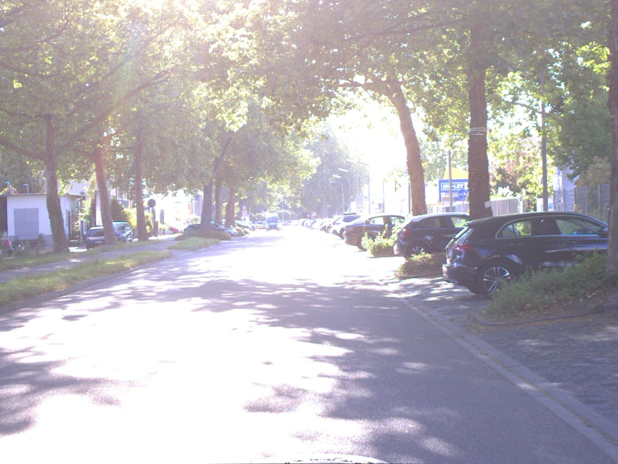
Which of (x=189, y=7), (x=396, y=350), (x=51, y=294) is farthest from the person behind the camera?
(x=189, y=7)

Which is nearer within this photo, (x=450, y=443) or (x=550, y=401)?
(x=450, y=443)

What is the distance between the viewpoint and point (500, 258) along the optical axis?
74.0 ft

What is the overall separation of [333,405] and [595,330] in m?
6.11

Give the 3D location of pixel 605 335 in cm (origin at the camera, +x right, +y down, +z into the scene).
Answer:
(337, 116, 1502)

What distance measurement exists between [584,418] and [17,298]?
16.7 m

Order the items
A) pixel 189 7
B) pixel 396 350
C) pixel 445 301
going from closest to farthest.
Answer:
pixel 396 350 → pixel 445 301 → pixel 189 7

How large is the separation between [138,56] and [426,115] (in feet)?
50.5

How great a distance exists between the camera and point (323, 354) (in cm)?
1415

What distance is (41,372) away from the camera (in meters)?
12.9

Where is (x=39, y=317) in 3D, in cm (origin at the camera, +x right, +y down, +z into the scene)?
(-423, 134, 2085)

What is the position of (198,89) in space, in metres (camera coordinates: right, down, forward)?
(-5.19, -6.68, 62.35)

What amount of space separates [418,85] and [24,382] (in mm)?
33689

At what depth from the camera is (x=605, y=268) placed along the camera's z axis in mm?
18414

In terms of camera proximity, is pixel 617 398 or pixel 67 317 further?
pixel 67 317

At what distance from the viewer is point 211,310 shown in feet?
67.1

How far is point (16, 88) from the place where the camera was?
53957 millimetres

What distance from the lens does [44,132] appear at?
203ft

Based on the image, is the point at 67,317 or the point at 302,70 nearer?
the point at 67,317

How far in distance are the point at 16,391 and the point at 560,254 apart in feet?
42.8

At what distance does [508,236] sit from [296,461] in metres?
15.1

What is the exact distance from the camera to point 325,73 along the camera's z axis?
3517 cm

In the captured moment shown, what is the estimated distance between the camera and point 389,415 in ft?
32.0
